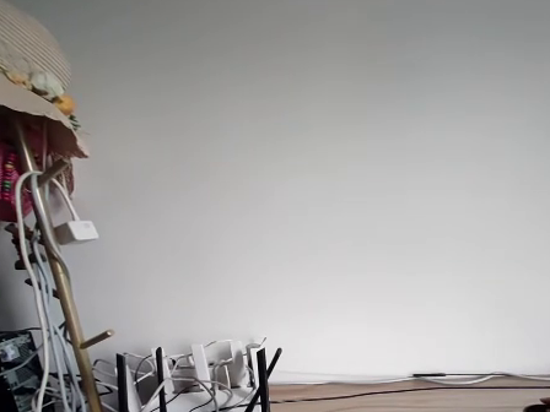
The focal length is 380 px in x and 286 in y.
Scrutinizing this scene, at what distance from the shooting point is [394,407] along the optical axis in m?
0.680

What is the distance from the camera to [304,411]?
707mm

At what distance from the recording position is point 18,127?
29.20 inches

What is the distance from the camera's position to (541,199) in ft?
4.067
